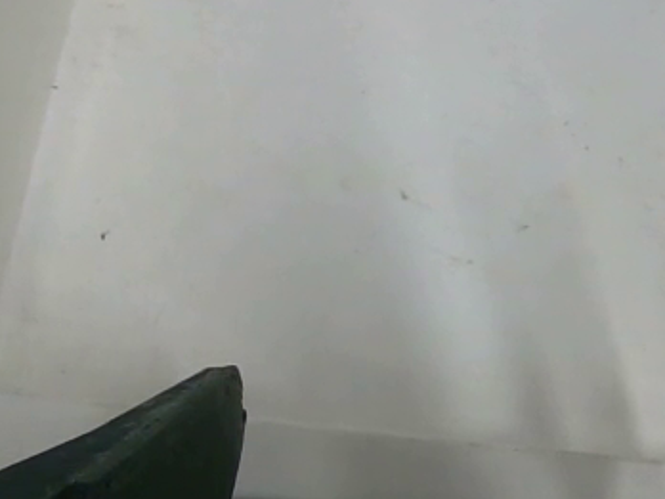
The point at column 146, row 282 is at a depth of 7.8in.
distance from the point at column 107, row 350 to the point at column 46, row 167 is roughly 1.9in
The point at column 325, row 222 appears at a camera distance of 7.8in.
